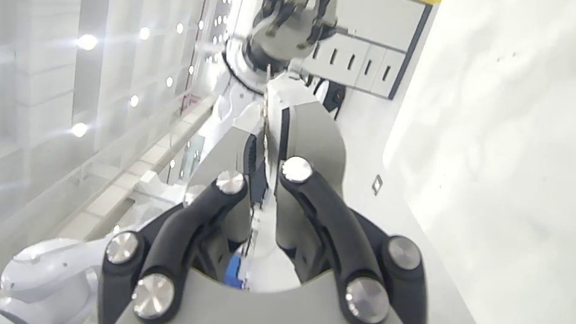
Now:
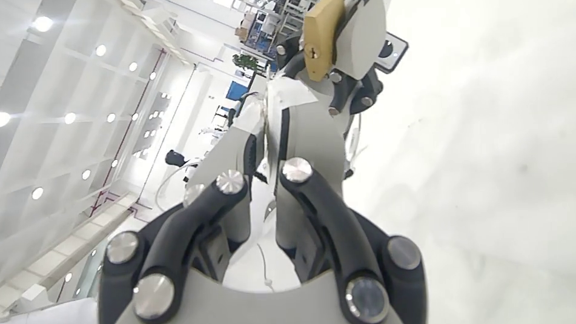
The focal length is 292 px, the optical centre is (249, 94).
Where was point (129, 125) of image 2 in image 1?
[198, 33]
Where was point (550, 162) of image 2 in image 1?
out of view
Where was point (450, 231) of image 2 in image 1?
[526, 192]
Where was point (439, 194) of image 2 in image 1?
[521, 147]
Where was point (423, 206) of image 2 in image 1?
[500, 155]
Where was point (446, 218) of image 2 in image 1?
[524, 177]
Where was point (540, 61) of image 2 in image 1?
out of view
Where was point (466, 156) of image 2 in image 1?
[565, 109]
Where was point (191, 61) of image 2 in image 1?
out of view
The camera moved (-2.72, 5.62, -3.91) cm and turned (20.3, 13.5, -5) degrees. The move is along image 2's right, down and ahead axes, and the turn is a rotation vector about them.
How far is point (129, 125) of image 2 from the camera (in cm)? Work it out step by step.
Match in image 1: (198, 33)
Lens distortion: small
Corrected for the turn = (198, 33) rotated by (-20.3, -13.5, 5) degrees = (125, 130)
Disparity in y = 130 − 125 = 5 px, too small to triangulate
Estimated depth ≈ 623.3 cm
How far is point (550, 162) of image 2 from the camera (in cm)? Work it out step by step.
Match in image 1: out of view, so can't triangulate
Estimated depth ≈ 21.5 cm
